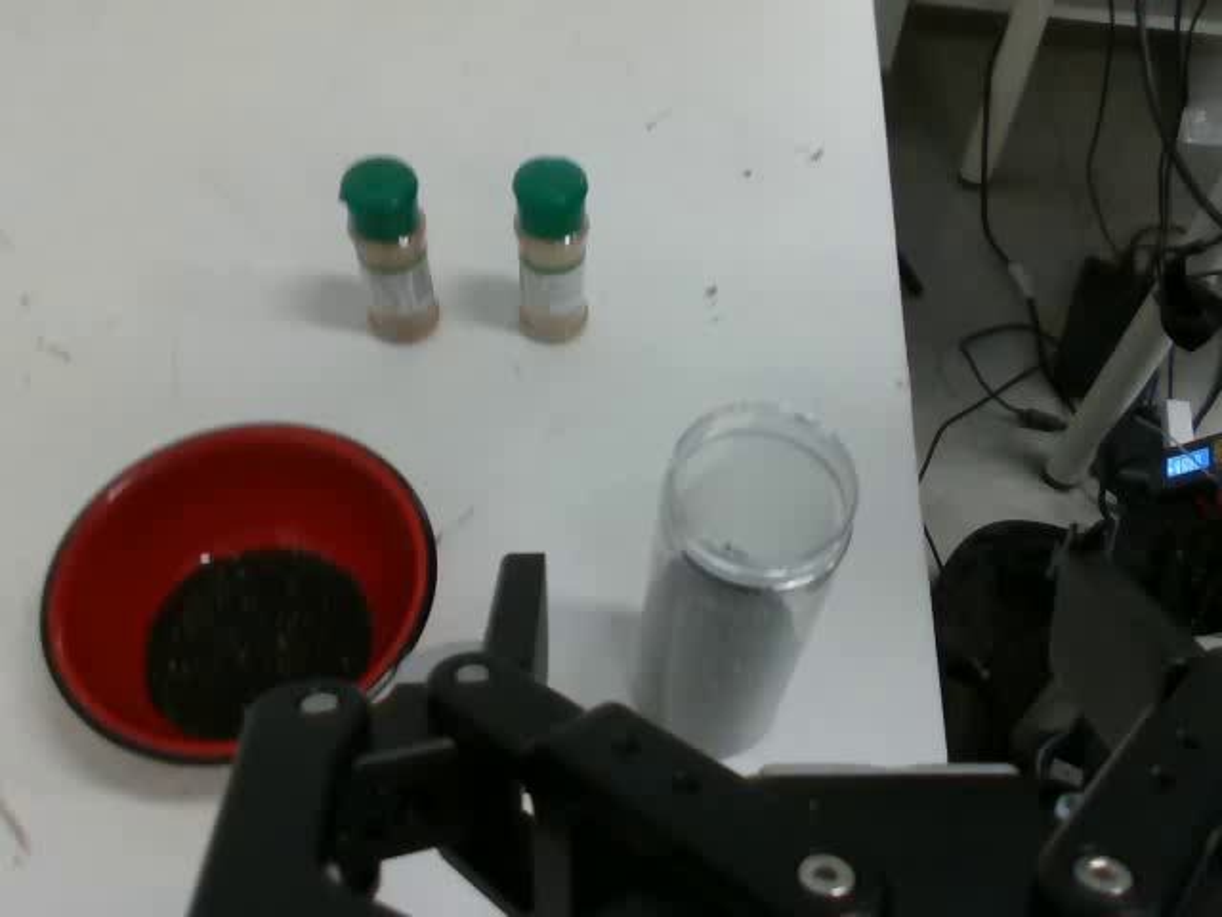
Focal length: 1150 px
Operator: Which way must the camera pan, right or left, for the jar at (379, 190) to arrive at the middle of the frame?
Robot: left
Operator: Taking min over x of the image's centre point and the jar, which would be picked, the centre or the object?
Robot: the object
